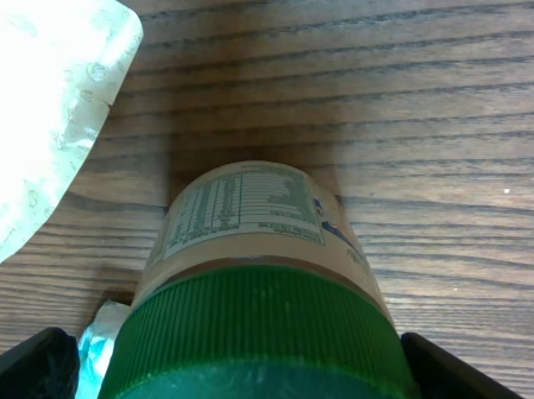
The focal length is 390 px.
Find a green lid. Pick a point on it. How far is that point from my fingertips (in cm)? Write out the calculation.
Where the fingertips would meet: at (225, 351), depth ≈ 9.5 cm
Green lid: at (256, 346), depth ≈ 6.1 cm
Ahead = object depth - fingertip depth = 6.1 - 9.5 = -3.4 cm
Right of the fingertips ≈ 0.5 cm
Down from the fingertips ≈ -1.3 cm
Distance = sqrt(ahead^2 + right^2 + down^2) = sqrt((-3.4)^2 + 0.5^2 + (-1.3)^2) = 3.7 cm
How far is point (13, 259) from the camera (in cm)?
15.6
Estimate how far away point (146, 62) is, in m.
0.117
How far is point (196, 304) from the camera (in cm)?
7.0
